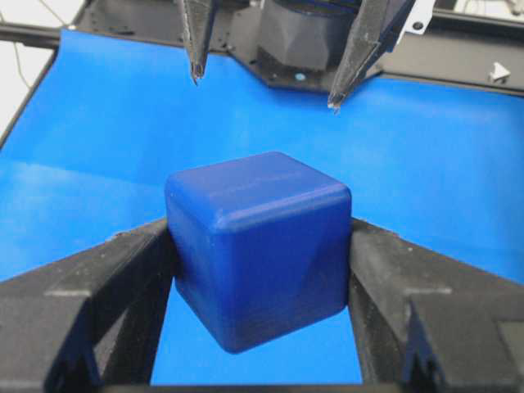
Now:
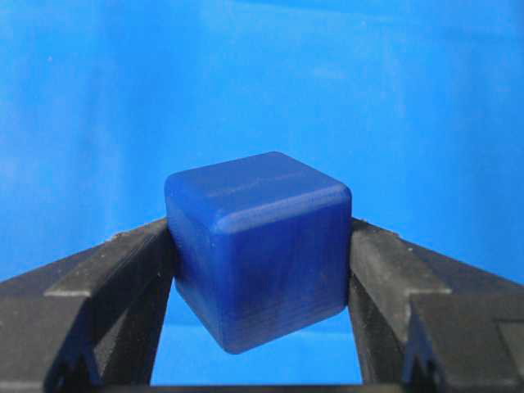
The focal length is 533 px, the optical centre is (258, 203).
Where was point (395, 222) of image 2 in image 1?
out of view
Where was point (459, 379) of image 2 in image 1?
on the gripper
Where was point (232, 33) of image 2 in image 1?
hidden
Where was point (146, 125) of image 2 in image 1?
hidden
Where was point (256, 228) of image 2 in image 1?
moved
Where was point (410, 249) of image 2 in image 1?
on the gripper
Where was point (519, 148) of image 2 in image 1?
hidden
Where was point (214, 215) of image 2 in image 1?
moved
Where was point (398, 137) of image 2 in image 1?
hidden
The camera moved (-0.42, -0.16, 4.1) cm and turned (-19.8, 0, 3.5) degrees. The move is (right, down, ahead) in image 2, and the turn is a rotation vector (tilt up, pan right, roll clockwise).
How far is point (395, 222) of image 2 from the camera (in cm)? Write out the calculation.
In image 1: out of view, so can't triangulate
Depth by eye ≈ 41.4 cm
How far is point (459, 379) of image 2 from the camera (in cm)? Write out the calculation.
In image 1: it moves with the camera, so can't triangulate
Depth by eye ≈ 7.8 cm
